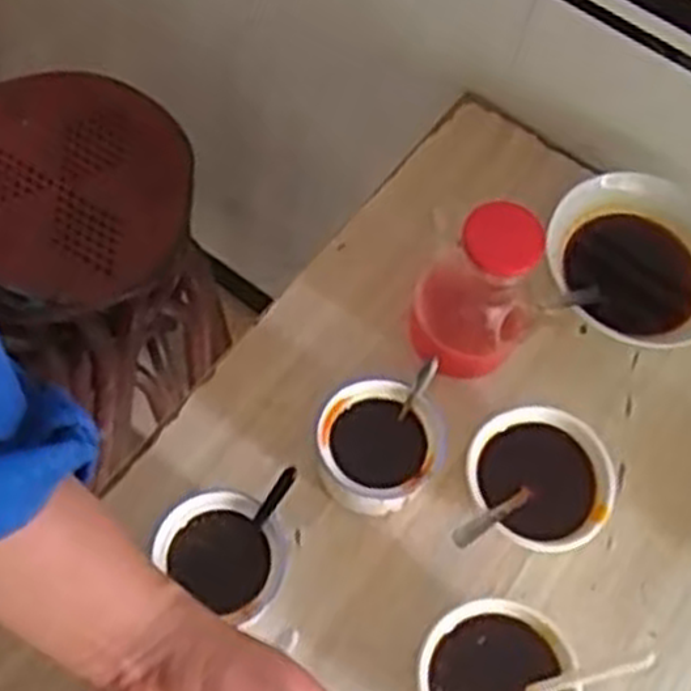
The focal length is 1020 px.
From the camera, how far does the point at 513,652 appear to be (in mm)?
661

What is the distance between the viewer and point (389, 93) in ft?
3.332

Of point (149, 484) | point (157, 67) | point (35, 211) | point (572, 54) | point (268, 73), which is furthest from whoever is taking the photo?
point (157, 67)

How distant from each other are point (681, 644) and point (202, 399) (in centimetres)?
37.0

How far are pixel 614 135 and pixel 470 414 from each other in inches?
10.32

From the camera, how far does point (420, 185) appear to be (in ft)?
2.796

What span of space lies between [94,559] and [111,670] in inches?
2.16

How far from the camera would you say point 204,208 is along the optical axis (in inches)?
56.75

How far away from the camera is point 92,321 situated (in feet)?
3.147

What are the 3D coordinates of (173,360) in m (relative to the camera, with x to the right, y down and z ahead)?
(-0.194, 0.016, 1.142)

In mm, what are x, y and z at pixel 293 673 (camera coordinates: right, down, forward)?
(-26, 163, 522)

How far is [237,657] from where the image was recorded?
1.633 ft

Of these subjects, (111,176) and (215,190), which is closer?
(111,176)

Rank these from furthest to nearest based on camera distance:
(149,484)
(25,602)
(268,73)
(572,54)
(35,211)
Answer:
(268,73)
(35,211)
(572,54)
(149,484)
(25,602)

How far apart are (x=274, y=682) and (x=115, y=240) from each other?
57.9 cm

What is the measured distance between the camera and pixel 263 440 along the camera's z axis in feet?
2.469

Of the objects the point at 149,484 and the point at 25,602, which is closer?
the point at 25,602

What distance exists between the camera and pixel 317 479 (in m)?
0.740

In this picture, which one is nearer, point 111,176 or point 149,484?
point 149,484

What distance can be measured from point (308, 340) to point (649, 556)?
0.289 meters

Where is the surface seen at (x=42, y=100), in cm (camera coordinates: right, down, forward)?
(-30.1, -24.4, 98.3)

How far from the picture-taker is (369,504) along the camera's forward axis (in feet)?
2.270

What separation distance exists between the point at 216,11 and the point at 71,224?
1.019 feet
